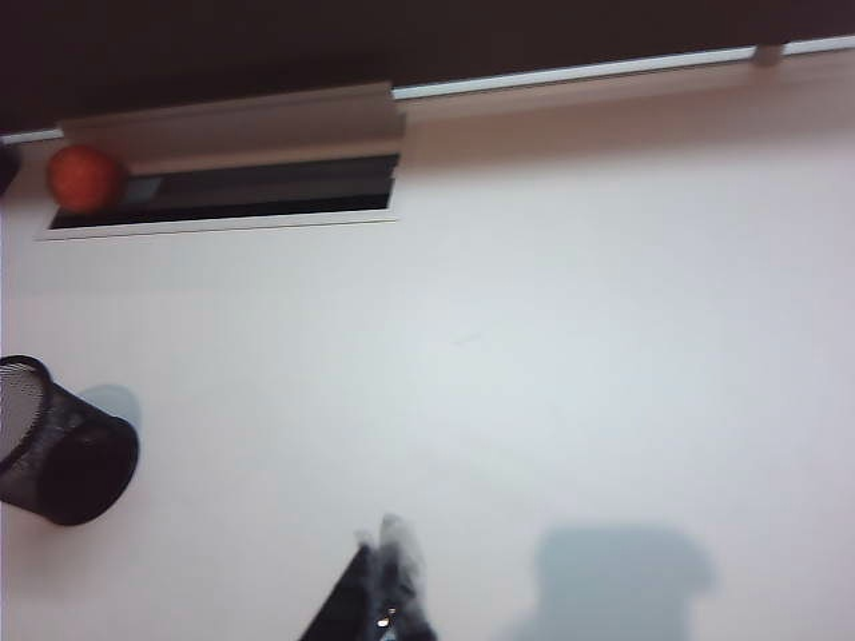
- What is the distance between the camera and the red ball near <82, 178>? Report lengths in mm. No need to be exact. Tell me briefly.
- Maybe 603 mm.
